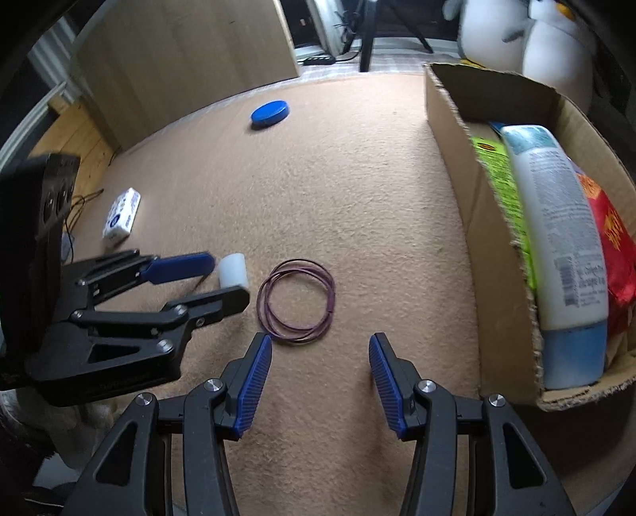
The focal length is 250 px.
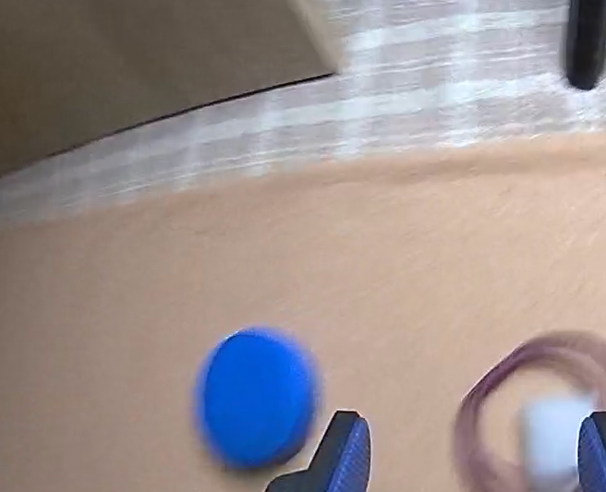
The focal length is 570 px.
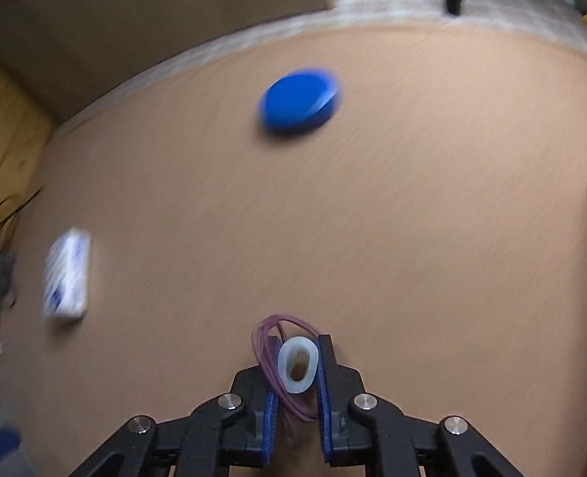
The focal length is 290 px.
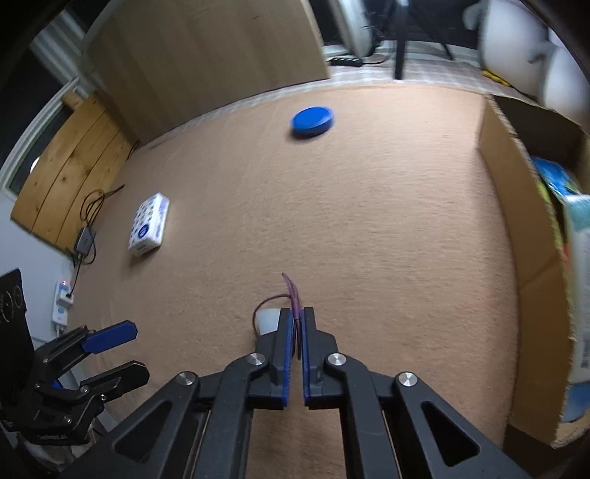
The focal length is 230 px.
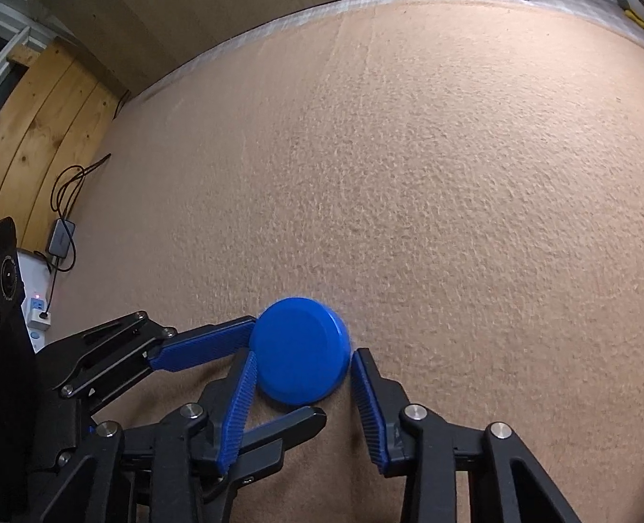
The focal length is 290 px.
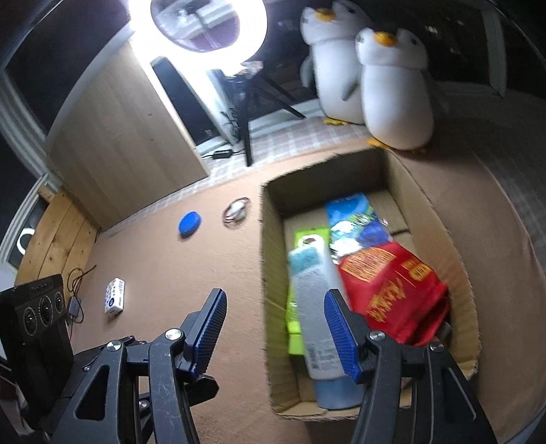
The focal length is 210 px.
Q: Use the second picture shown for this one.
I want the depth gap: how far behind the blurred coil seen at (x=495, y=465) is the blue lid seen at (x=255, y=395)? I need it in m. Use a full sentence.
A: Taking the blurred coil seen at (x=495, y=465) as the reference, the blue lid seen at (x=255, y=395) is farther away by 0.043 metres.
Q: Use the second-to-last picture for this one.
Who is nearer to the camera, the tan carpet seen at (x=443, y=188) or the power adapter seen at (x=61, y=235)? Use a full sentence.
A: Between the tan carpet seen at (x=443, y=188) and the power adapter seen at (x=61, y=235), the one closer to the camera is the tan carpet.
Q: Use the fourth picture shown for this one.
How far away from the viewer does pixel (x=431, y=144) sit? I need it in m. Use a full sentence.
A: The z-distance from the camera to pixel (x=431, y=144) is 0.176 metres.
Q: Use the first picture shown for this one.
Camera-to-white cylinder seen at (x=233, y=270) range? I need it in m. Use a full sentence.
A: The estimated depth of the white cylinder seen at (x=233, y=270) from the camera is 0.161 metres.
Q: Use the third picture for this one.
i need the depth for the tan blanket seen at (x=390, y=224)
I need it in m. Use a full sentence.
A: Along the camera's viewing axis, the tan blanket seen at (x=390, y=224) is 0.137 metres out.
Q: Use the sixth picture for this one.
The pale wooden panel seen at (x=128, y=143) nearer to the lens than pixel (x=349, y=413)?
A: no
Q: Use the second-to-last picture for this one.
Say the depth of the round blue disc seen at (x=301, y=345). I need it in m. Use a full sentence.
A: Looking through the camera, the round blue disc seen at (x=301, y=345) is about 0.123 metres away.
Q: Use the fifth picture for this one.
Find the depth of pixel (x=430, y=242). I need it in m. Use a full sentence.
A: Pixel (x=430, y=242) sits 0.126 metres from the camera.
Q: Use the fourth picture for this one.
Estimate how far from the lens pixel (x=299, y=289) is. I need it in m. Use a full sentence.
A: Seen from the camera, pixel (x=299, y=289) lies at a depth of 0.169 metres.
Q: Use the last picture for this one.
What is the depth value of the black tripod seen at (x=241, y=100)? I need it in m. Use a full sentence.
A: The camera sees the black tripod seen at (x=241, y=100) at a depth of 0.379 metres.
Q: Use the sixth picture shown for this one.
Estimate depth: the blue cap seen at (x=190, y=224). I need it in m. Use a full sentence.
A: The depth of the blue cap seen at (x=190, y=224) is 0.378 metres.
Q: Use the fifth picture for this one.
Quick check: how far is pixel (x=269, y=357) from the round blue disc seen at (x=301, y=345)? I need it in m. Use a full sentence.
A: Between pixel (x=269, y=357) and the round blue disc seen at (x=301, y=345), the distance is 0.017 metres.
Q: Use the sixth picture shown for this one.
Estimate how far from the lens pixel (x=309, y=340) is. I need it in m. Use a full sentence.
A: From the lens, pixel (x=309, y=340) is about 0.147 metres away.
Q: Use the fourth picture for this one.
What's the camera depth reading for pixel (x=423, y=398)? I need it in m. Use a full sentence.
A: The distance between the lens and pixel (x=423, y=398) is 0.054 metres.
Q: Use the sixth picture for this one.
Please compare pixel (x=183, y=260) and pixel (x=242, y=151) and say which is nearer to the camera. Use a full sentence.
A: The nearer to the camera, of pixel (x=183, y=260) and pixel (x=242, y=151), is pixel (x=183, y=260).
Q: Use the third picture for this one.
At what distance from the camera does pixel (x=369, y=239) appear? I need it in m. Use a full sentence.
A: The range from the camera to pixel (x=369, y=239) is 0.139 metres.
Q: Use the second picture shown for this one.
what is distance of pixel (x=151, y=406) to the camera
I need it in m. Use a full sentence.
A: The estimated depth of pixel (x=151, y=406) from the camera is 0.244 metres.
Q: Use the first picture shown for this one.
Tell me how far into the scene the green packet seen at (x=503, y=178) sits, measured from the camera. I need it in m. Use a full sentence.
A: The distance from the camera to the green packet seen at (x=503, y=178) comes out to 0.122 metres.
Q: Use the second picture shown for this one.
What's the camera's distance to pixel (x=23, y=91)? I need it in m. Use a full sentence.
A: Pixel (x=23, y=91) has a depth from the camera of 0.337 metres.
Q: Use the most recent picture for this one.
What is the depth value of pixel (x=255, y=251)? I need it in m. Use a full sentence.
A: The depth of pixel (x=255, y=251) is 0.295 metres.
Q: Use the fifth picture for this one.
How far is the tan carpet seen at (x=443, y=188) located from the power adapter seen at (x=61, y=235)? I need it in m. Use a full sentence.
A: Measured point to point, the tan carpet seen at (x=443, y=188) and the power adapter seen at (x=61, y=235) are 0.553 metres apart.
